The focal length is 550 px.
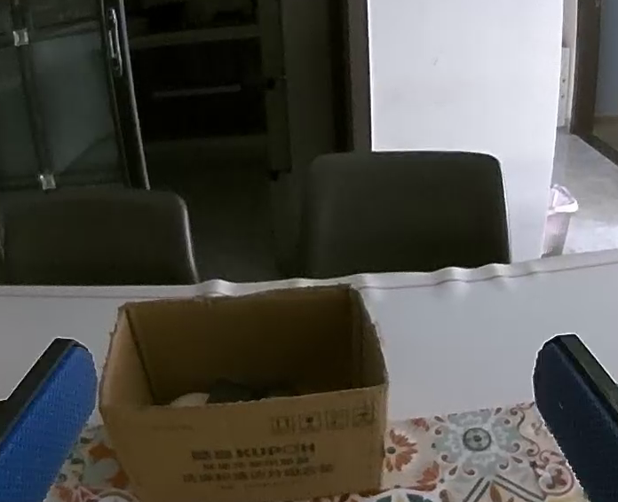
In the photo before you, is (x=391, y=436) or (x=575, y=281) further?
(x=575, y=281)

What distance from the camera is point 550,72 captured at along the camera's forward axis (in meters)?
1.49

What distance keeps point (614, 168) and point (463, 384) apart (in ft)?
9.88

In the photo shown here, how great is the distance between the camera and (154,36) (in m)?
2.99

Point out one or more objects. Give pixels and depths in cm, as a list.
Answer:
- white counter (527, 313): 71.2 cm
- open cardboard box (248, 406): 40.7 cm

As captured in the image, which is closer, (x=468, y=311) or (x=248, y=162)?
(x=468, y=311)

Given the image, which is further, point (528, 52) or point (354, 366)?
point (528, 52)

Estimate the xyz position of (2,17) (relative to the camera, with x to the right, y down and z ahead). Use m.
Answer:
(-1.014, -0.736, 1.468)

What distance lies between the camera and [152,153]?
3339mm

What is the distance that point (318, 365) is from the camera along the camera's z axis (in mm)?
584

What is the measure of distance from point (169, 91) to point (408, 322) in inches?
111.69

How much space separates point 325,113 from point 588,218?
1.54 metres

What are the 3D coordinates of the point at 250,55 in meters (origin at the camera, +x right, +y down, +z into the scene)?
(-0.347, -1.150, 3.078)

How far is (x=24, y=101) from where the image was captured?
1.62 metres

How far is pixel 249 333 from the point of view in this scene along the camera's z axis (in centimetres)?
55.1

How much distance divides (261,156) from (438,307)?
8.686ft

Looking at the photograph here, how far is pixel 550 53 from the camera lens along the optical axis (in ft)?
4.80

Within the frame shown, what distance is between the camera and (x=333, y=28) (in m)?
1.61
